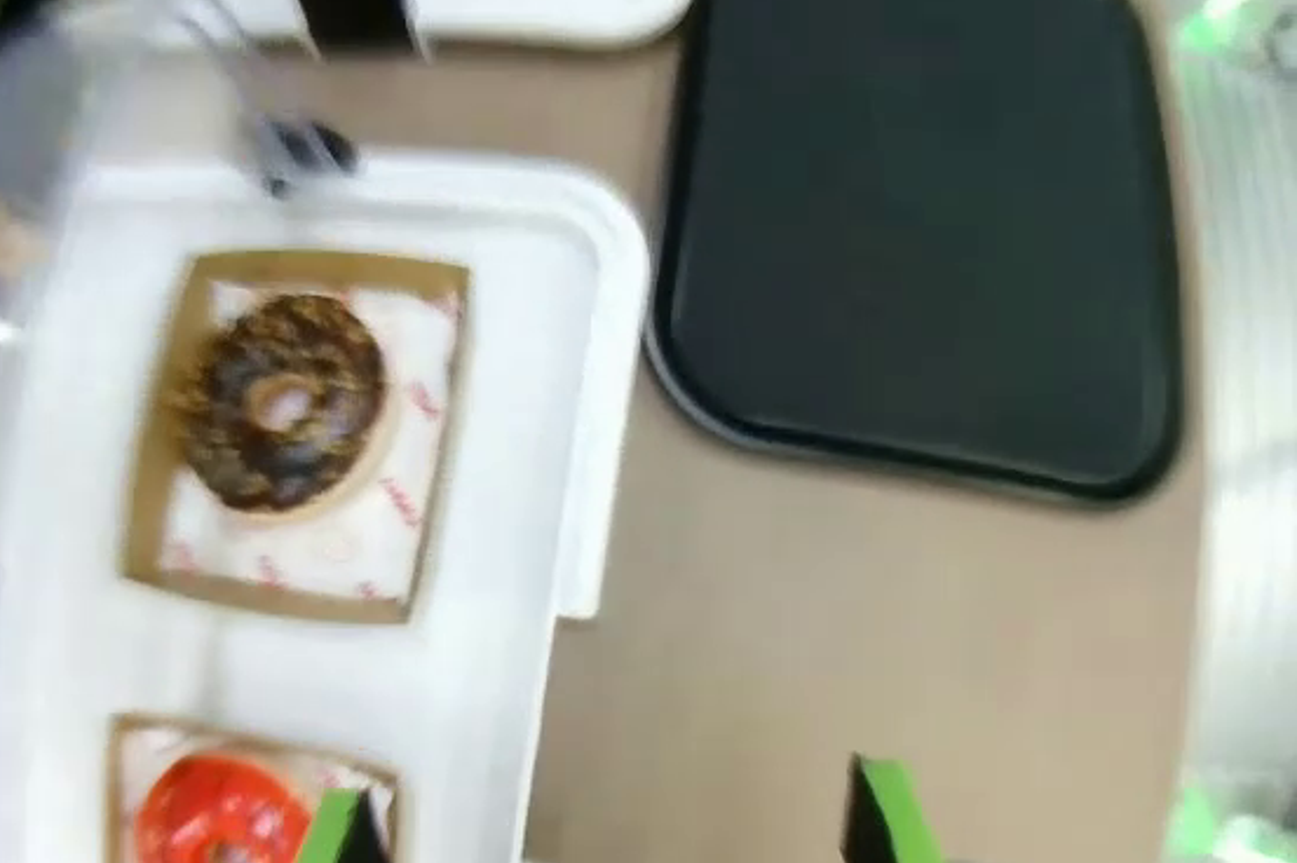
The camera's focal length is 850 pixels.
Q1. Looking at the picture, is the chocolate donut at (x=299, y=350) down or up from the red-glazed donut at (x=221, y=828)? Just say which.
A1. Up

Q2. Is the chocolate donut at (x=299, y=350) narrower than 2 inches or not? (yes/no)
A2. No

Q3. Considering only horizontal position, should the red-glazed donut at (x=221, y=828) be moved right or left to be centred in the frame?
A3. Right

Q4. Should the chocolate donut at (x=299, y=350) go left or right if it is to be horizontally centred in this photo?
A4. Right

